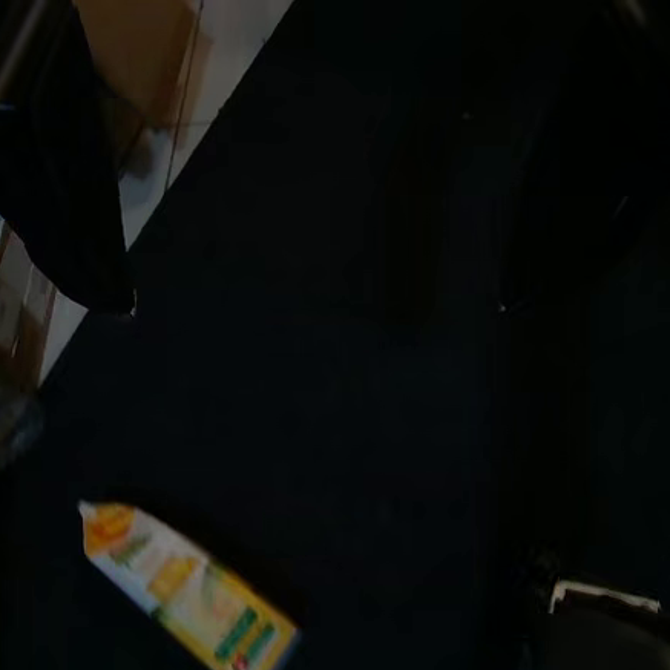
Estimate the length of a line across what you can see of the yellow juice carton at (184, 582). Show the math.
Actual span ≈ 7.0 cm
Edges: (153, 618), (209, 555)
Span in pixels = √((209 - 153)² + (618 - 555)²) = 84 px
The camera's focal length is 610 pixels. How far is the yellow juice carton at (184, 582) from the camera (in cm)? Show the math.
Distance from the camera = focal length · actual span / span in pixels = 610 · 7.0 / 84 = 50.8 cm
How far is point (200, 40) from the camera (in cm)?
90.6
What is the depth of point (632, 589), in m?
0.563
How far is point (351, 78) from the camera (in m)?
0.853
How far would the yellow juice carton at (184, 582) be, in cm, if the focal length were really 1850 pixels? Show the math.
Distance from the camera = focal length · actual span / span in pixels = 1850 · 7.0 / 84 = 154.2 cm
